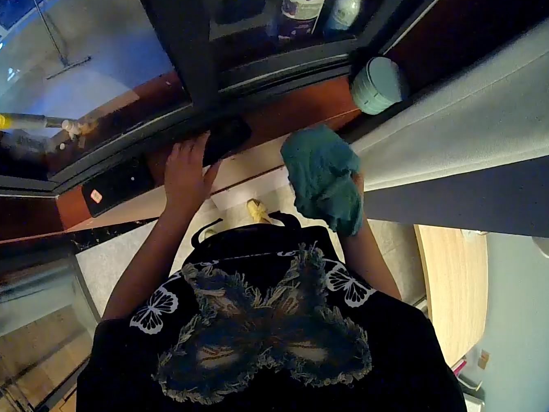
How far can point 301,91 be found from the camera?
1.593 ft

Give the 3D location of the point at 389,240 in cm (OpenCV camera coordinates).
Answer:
(80.0, 23.3, 158.4)

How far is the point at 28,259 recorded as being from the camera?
875 millimetres

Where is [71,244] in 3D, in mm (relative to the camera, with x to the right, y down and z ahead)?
(-1268, 262, 1193)

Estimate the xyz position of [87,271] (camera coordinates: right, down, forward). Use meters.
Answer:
(-1.235, 0.463, 1.307)

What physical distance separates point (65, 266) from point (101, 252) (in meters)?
0.282

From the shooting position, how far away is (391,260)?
173.2cm

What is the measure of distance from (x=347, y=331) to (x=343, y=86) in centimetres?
50.3

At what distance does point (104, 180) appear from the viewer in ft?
1.387

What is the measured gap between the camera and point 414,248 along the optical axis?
138.1 centimetres

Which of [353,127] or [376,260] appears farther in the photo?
[353,127]

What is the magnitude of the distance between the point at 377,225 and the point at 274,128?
132.4 cm

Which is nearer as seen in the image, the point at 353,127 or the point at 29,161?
the point at 29,161

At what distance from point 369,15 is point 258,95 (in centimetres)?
30.5

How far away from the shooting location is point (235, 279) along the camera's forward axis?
0.224m

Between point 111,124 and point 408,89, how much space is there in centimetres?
63.7

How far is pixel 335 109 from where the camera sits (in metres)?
0.526

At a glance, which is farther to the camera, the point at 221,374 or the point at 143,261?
the point at 143,261

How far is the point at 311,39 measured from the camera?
1.512 feet

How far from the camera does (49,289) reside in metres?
1.036

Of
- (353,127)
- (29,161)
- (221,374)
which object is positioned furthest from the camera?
(353,127)

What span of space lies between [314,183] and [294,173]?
41 millimetres

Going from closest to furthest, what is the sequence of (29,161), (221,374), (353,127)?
(221,374) < (29,161) < (353,127)
